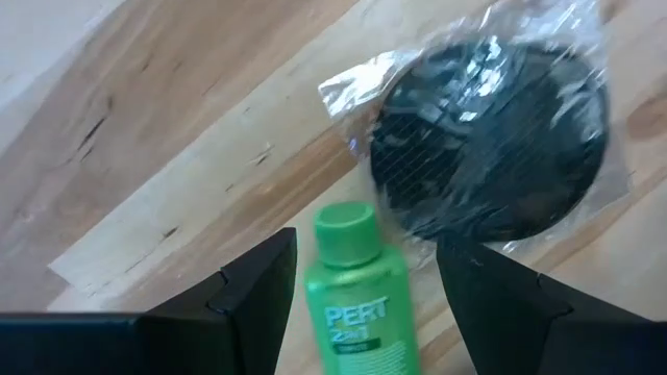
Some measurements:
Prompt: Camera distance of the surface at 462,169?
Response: 12.4 cm

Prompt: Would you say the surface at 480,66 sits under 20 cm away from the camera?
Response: Yes

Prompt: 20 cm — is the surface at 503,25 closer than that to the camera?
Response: Yes

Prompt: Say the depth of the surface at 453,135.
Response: 12.1 cm

